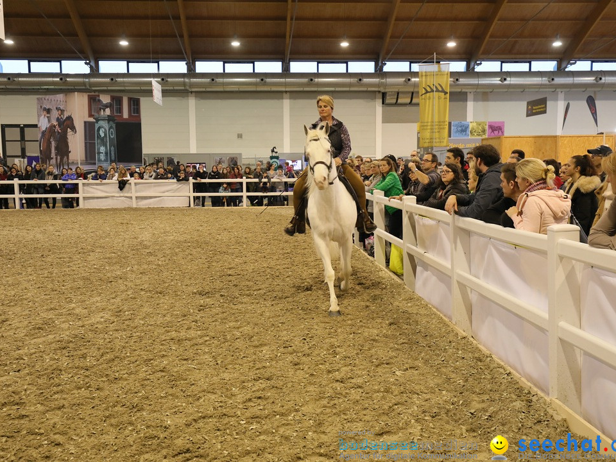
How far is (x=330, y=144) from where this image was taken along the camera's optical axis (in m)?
5.42

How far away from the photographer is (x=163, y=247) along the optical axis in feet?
33.3

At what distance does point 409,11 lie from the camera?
2381 centimetres

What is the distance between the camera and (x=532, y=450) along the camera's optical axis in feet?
9.14

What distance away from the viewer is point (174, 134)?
88.8 feet

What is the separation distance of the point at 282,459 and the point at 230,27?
25.2 meters

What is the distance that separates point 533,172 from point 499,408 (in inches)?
80.7

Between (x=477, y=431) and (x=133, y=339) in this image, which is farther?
(x=133, y=339)

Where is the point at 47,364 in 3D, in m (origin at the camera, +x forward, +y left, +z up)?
(4.09, 2.20, -1.13)

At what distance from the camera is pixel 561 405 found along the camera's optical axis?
3.11 meters

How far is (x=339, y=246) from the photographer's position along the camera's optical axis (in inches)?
251

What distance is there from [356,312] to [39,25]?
84.0 feet

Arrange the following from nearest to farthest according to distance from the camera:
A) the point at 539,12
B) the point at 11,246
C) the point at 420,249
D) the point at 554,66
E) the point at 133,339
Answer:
the point at 133,339 → the point at 420,249 → the point at 11,246 → the point at 539,12 → the point at 554,66

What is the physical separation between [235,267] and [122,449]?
5488mm

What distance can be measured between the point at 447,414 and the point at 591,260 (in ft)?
4.29

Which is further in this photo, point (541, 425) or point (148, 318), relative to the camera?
point (148, 318)

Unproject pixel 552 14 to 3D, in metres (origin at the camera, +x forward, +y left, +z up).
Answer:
(24.44, -11.93, 10.57)

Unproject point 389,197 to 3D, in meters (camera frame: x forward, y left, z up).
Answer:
(8.28, -1.35, 0.56)

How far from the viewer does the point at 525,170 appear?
14.1 ft

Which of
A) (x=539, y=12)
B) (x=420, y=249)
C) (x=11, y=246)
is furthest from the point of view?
(x=539, y=12)

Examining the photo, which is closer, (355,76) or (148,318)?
(148,318)

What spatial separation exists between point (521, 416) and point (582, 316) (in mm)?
742

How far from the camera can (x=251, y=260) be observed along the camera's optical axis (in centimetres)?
883
